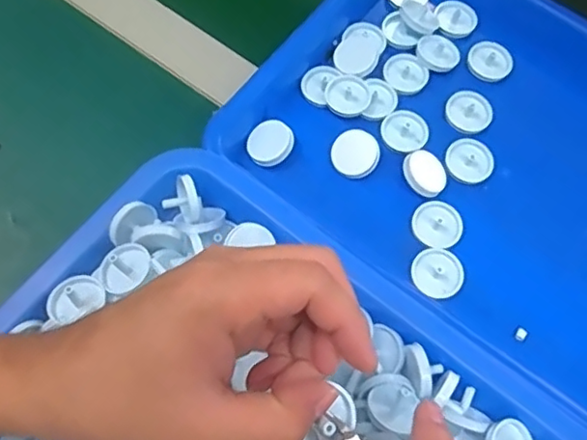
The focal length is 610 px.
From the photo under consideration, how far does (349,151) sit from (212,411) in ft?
0.714

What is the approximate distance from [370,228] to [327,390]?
0.529 ft

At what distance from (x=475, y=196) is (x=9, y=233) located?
29.5cm

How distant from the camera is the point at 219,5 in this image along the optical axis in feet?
6.010

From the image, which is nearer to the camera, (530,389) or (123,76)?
(530,389)

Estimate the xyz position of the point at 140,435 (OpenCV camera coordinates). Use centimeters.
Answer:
(-5.6, 7.8, 22.2)

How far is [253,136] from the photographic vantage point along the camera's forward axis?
403 millimetres

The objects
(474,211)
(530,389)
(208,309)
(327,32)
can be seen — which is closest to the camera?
(208,309)

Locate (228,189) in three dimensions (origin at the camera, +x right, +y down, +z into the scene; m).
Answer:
(-0.040, -0.019, 0.379)

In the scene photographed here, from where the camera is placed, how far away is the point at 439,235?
382 millimetres

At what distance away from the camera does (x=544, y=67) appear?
0.439 m

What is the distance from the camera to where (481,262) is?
1.248ft

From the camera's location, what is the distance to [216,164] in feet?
1.236

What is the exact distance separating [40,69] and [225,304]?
0.991ft

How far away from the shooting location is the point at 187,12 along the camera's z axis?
180.4 centimetres

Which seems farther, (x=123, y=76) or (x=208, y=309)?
(x=123, y=76)

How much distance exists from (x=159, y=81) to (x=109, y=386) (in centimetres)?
27.2

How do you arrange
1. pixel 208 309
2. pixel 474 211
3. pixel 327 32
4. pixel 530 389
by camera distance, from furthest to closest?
pixel 327 32 > pixel 474 211 > pixel 530 389 > pixel 208 309

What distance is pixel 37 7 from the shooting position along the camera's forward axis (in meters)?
0.456

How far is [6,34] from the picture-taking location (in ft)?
1.456

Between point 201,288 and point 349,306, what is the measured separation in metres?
0.055

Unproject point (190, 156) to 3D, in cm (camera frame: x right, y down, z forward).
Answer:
(-6.3, -3.8, 37.2)

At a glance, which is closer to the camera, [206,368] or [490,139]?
[206,368]
